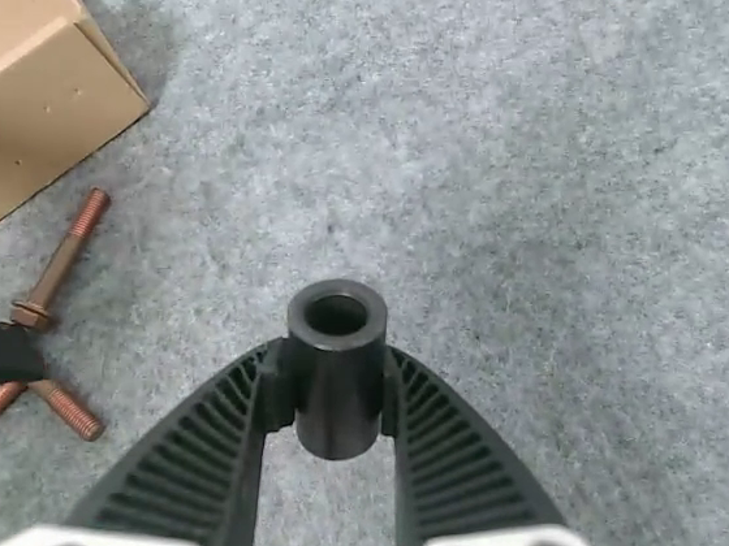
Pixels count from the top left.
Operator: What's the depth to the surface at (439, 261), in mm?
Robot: The depth is 255 mm.
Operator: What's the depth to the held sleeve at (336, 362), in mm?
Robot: The depth is 109 mm.
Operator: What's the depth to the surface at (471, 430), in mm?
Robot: The depth is 101 mm.
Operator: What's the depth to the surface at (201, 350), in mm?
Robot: The depth is 262 mm.
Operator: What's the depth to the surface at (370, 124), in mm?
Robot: The depth is 287 mm.
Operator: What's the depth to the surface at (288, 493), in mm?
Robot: The depth is 234 mm.
